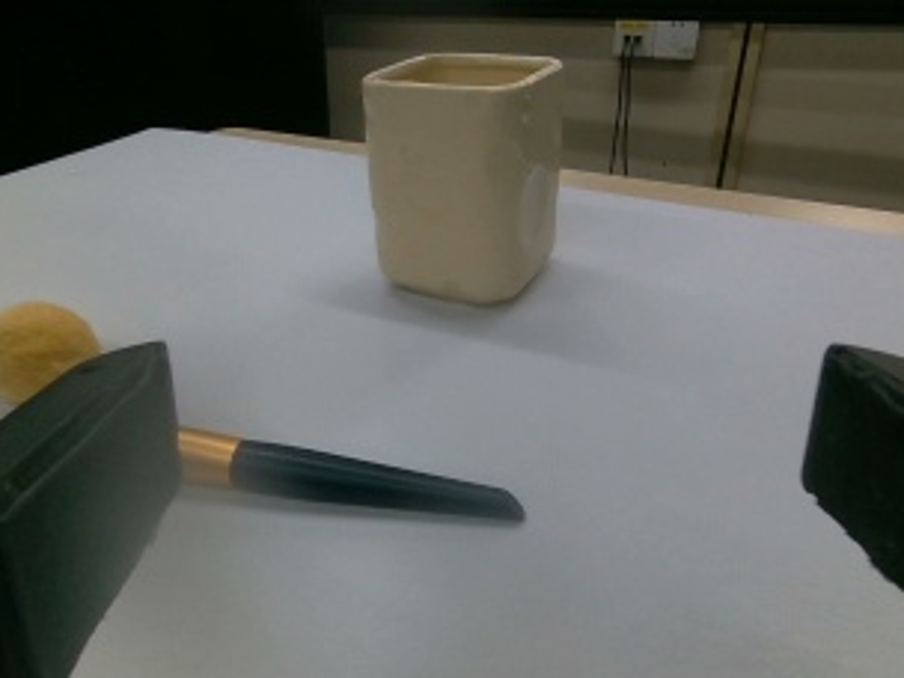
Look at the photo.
From one end to the other, the cup at pixel [465, 173] is roughly 13 cm.
From the lens, the small brush at pixel [367, 483] is about 21 cm away.
To fit around the cup at pixel [465, 173], the fingers should spread 9 cm.
Taking depth into account, the cup at pixel [465, 173] and the small brush at pixel [367, 483] are 15 cm apart.
